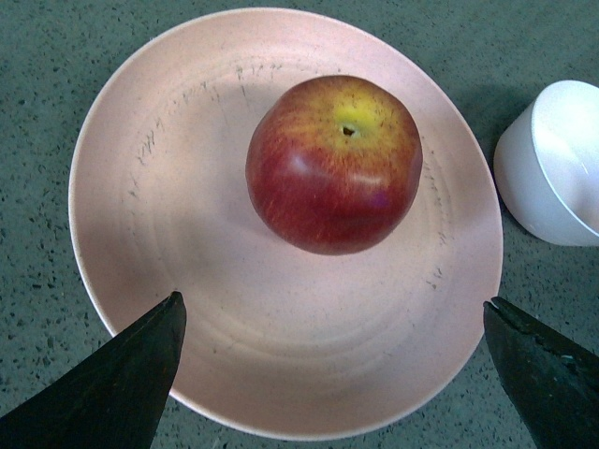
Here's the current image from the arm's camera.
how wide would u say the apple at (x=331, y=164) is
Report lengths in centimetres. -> Around 7.3 cm, I'd say.
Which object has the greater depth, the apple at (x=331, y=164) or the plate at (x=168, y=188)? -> The plate is further.
